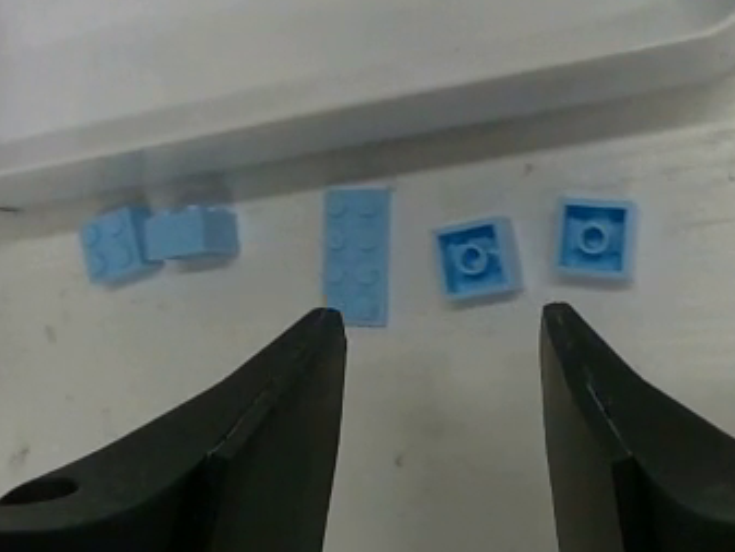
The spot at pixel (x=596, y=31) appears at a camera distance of 0.180 m.
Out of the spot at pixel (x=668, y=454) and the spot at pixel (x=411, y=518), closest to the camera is the spot at pixel (x=668, y=454).
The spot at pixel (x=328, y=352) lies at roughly 0.132 m from the camera.
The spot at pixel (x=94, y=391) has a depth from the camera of 0.236 m.
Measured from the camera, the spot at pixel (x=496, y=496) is 0.193 m away.
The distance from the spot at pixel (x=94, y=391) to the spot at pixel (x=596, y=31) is 0.156 m.
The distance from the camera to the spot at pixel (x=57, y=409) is 0.240 m.
